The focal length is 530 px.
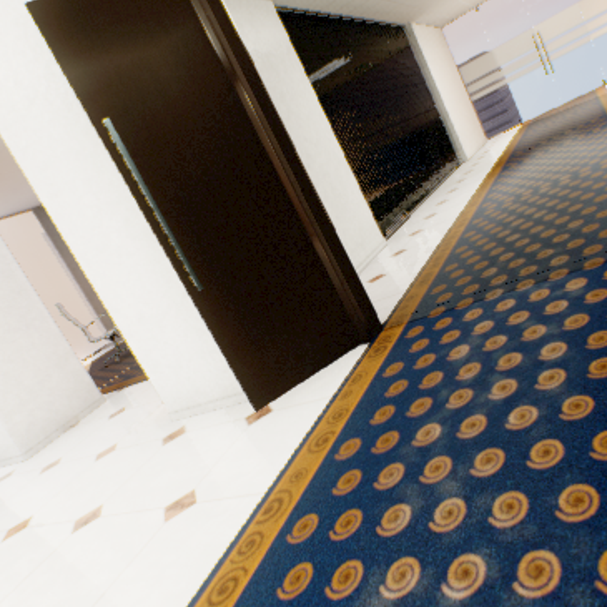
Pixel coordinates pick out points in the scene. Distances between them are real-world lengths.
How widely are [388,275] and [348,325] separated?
1642mm

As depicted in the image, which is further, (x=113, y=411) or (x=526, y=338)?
(x=113, y=411)

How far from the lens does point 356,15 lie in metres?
8.22

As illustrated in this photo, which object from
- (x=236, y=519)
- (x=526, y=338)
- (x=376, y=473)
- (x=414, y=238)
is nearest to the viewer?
(x=376, y=473)

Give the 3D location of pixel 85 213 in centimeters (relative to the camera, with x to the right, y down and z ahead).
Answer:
(-137, -57, 343)

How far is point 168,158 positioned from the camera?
295cm

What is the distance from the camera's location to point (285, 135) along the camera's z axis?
3166 millimetres

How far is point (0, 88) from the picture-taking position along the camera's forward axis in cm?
331

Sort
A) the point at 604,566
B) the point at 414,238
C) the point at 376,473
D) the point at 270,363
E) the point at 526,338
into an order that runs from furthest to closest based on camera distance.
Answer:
the point at 414,238 > the point at 270,363 > the point at 526,338 > the point at 376,473 > the point at 604,566

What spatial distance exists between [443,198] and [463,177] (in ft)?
5.07

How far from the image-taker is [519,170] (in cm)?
671

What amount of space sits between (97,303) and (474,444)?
33.3 ft

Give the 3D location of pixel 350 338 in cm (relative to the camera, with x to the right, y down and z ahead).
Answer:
(30, 22, 335)

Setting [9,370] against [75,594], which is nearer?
[75,594]

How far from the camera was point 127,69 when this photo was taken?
2869mm

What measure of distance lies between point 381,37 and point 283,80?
4.87m

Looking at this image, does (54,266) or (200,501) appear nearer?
(200,501)

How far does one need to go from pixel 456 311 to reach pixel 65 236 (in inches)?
101

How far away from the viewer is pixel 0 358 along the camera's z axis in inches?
199

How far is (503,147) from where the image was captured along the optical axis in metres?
10.3

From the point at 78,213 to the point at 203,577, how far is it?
245 centimetres

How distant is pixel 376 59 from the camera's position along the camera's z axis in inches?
349

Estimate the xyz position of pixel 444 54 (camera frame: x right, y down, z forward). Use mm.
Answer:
(3417, -5994, 12679)
